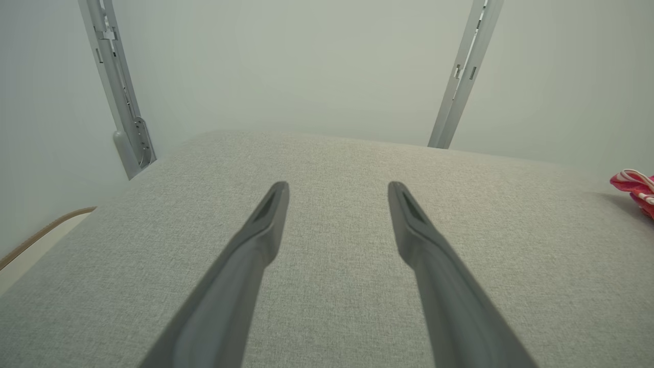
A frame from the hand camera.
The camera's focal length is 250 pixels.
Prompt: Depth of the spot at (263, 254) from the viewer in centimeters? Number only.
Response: 7.9

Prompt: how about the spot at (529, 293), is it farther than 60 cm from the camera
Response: no

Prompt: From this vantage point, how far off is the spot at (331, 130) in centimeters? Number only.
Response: 81.2

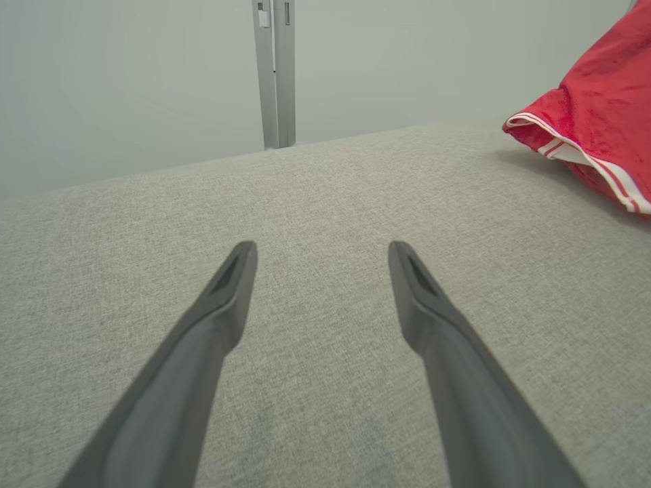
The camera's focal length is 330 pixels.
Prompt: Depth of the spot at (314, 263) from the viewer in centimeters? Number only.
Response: 21.9

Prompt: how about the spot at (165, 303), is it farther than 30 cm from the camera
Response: no

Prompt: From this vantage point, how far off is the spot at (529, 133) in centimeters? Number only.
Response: 34.1

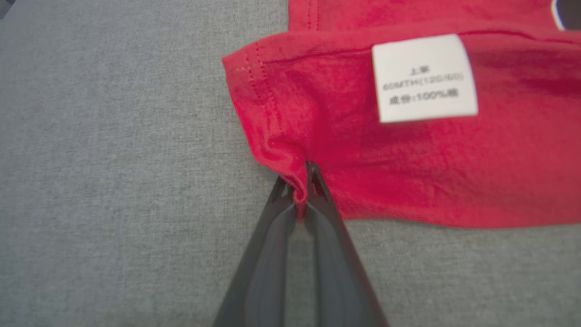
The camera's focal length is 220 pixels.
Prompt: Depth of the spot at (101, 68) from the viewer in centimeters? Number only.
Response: 12.9

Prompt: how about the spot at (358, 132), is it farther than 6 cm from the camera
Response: yes

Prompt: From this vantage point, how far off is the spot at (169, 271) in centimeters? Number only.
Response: 9.1

